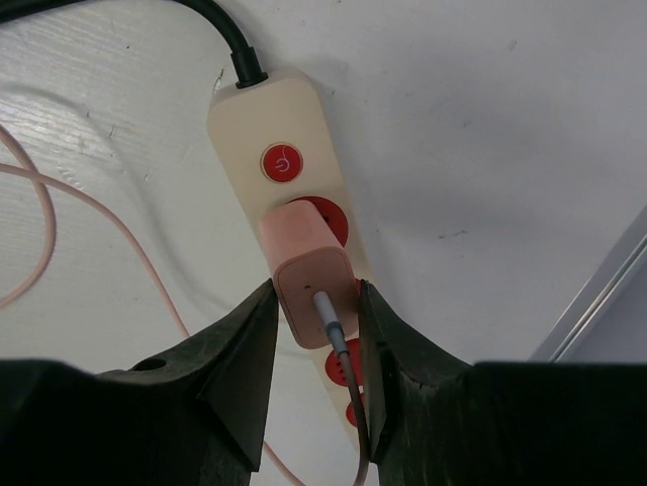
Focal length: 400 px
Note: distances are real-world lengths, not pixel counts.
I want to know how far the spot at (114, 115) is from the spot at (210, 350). approx 0.132 metres
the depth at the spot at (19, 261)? The depth is 0.189 metres.
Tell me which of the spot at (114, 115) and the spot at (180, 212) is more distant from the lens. The spot at (180, 212), it's more distant.
